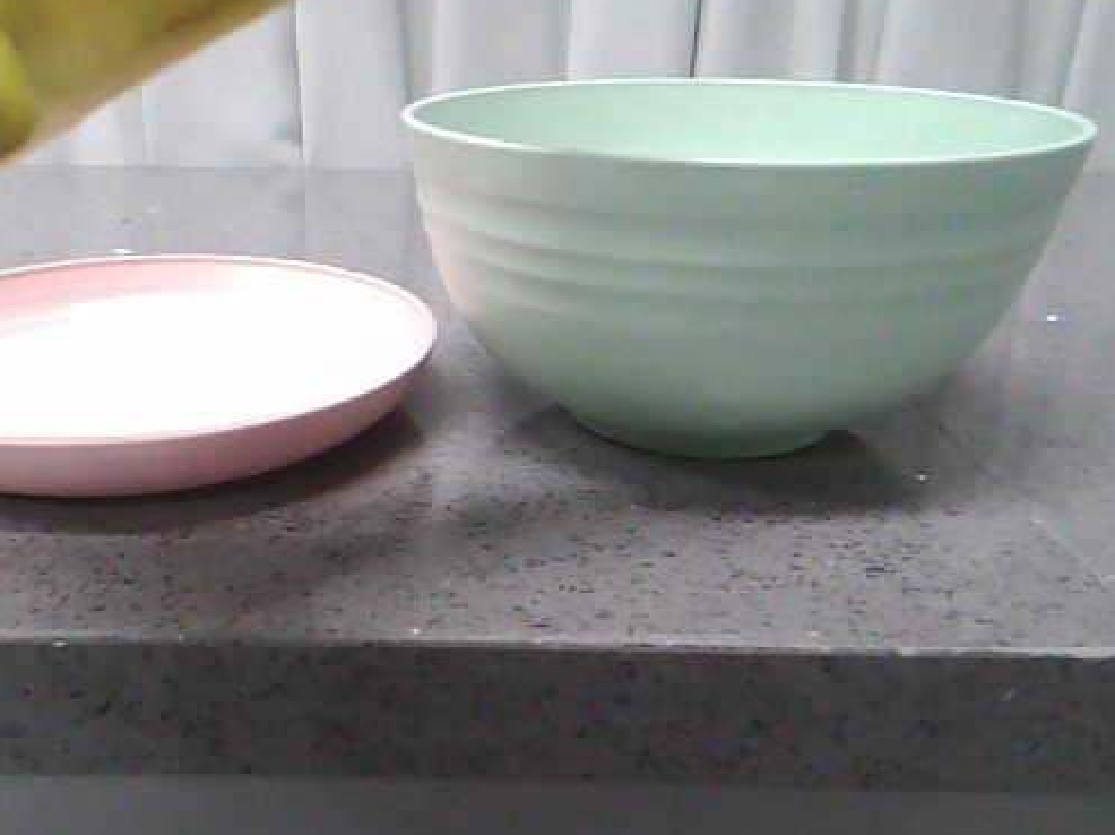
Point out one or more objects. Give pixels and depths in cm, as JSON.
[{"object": "green ribbed bowl", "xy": [686, 265], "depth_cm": 26.7}, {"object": "pale grey-green curtain", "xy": [1068, 26], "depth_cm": 81.7}]
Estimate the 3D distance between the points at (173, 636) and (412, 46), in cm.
69.0
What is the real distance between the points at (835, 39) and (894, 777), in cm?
70.3
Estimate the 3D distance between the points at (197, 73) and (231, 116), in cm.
3.8
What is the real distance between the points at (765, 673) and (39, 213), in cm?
76.5
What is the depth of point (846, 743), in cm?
25.8
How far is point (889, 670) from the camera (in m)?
0.250
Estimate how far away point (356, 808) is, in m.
0.294
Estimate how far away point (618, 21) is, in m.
0.787
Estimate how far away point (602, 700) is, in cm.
25.5
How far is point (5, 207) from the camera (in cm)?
86.1
